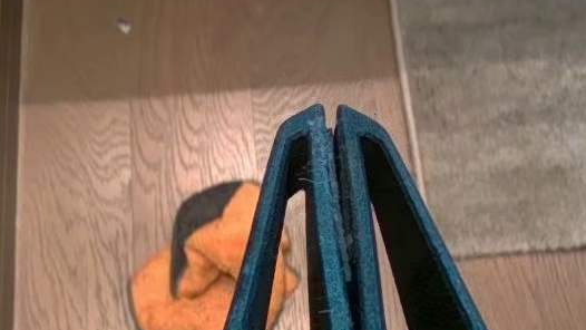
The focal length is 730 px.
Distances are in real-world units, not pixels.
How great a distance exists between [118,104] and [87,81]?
43mm

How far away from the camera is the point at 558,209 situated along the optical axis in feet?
2.335

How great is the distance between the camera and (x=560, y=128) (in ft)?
2.411

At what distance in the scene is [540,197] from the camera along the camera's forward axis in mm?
715

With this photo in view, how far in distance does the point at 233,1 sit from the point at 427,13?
0.206m

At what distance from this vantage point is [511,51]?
2.493 feet

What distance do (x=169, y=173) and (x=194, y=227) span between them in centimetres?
6.7

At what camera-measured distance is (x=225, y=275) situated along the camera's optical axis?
26.41 inches

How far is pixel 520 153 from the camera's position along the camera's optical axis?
728 mm

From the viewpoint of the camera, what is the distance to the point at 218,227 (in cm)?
64.6

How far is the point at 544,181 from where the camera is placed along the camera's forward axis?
2.361 ft

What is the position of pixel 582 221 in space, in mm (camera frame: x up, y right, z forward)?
(-55, 276, 708)

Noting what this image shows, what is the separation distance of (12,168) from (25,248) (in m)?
0.080

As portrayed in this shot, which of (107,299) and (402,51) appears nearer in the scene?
(107,299)

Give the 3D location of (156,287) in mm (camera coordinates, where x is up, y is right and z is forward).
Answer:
(-115, -129, 681)

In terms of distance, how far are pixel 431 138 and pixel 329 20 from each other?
0.168 metres

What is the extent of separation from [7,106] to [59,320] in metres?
0.220

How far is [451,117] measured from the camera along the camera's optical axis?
740 millimetres

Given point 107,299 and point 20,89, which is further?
point 20,89

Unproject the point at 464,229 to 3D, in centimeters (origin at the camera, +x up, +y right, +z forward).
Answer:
(-6.2, 16.3, 70.7)
